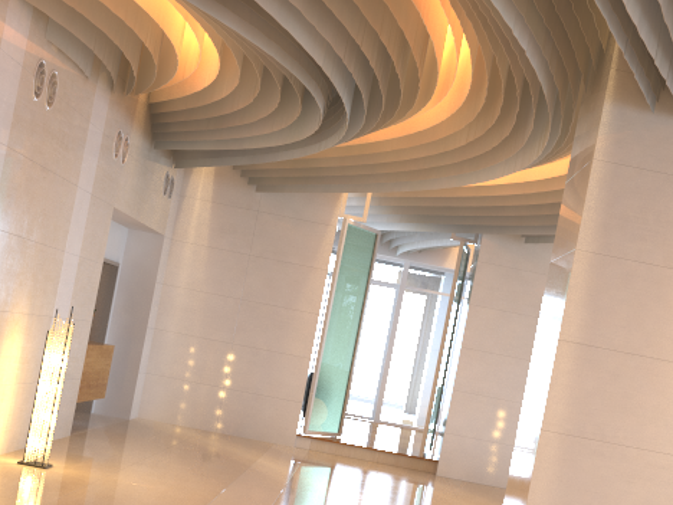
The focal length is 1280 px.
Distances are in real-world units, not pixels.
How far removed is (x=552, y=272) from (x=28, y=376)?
17.5 feet

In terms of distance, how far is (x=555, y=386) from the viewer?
8.54 m

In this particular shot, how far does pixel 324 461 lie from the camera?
55.9 feet

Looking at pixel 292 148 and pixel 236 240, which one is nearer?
pixel 292 148

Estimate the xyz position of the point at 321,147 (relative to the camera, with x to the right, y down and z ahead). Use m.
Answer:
(-0.15, -1.07, 13.41)

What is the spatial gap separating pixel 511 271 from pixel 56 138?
26.9 ft

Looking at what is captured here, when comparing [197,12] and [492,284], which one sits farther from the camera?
[492,284]

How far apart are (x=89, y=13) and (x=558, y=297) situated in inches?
178

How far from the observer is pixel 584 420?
8.52m

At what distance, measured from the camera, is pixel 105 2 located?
10.4m

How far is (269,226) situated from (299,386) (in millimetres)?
2339

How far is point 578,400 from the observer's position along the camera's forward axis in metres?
8.53

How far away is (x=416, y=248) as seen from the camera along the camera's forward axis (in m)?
22.5

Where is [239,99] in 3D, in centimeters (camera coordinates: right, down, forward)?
(-99, -156, 1349)

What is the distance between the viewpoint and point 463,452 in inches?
709

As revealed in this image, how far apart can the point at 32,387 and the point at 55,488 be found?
7.63 feet

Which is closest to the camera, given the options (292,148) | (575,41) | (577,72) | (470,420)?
(575,41)

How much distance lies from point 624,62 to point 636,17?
201 centimetres

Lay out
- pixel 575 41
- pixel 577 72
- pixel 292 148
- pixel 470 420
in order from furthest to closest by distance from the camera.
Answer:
pixel 470 420
pixel 292 148
pixel 577 72
pixel 575 41

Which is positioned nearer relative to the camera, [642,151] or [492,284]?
[642,151]

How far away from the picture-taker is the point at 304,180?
17313 millimetres

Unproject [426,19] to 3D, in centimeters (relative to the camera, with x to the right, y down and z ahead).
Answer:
(65, -165, 928)

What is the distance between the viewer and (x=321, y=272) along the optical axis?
1854 centimetres
